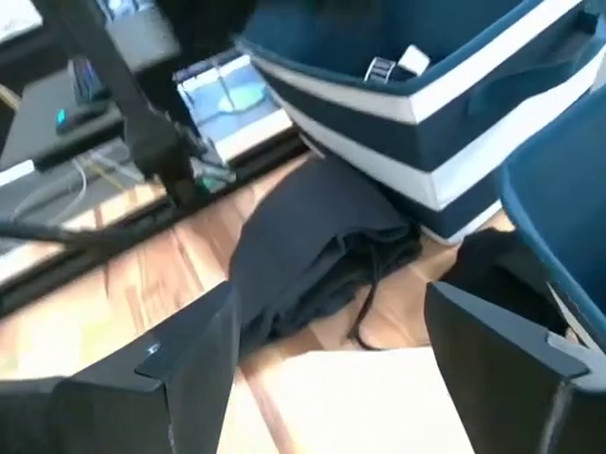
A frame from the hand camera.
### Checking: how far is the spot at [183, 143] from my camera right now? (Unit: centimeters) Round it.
61 cm

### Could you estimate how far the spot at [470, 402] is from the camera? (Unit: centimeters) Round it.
8 cm

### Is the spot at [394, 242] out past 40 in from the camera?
nope

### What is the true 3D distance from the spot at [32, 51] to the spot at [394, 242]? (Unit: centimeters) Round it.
322 cm

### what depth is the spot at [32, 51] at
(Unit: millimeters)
2733 mm

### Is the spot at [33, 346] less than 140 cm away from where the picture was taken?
yep

